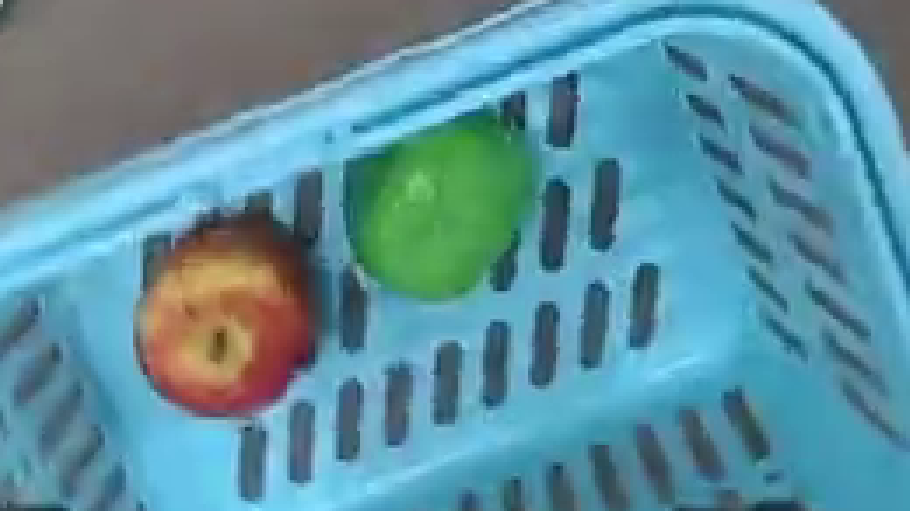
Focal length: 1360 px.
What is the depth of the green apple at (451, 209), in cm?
49.2
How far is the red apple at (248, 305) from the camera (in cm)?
48.9
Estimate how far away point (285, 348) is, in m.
0.494
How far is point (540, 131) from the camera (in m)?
0.539
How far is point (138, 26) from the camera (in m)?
0.521
